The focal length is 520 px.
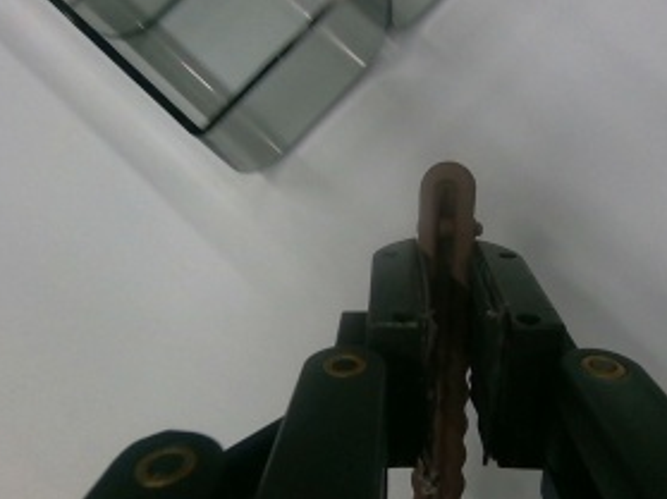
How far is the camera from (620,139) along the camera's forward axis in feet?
0.50

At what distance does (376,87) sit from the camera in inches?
6.41

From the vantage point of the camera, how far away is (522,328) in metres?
0.07

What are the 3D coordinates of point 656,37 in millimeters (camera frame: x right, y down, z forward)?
(102, -68, 155)

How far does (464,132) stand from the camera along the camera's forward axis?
6.22 inches

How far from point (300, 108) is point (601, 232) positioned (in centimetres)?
9.6

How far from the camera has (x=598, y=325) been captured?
14.5 cm

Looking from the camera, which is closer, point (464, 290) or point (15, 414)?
point (464, 290)

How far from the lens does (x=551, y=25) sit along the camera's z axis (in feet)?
0.52

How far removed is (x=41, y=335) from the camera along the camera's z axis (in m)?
0.17

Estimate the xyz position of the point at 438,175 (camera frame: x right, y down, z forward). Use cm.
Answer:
(1.9, -1.3, 9.3)

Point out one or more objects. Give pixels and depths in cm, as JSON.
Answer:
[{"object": "brownish ribbed plug", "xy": [450, 335], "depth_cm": 9.5}, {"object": "box", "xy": [245, 58], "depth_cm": 16.7}]

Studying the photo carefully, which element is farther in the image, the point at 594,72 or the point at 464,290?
the point at 594,72

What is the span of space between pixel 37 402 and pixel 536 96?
0.18m

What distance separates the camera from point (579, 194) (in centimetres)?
15.1

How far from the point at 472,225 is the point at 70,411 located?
0.13 metres

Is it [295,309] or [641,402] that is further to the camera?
[295,309]

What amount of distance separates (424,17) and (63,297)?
141 mm
